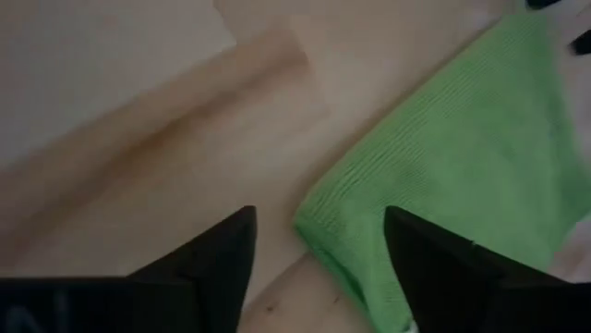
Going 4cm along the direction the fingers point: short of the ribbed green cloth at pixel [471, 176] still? yes
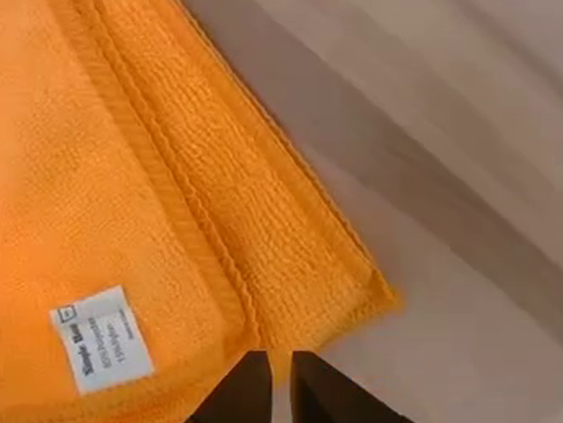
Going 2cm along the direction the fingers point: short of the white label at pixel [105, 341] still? yes
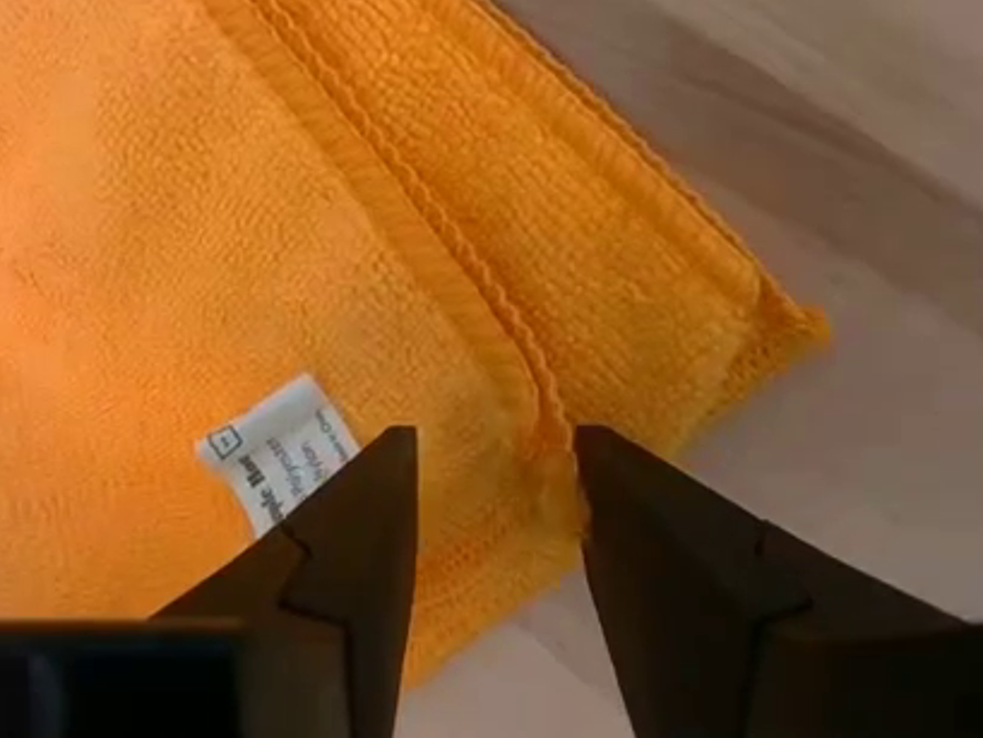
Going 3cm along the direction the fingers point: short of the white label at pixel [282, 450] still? no
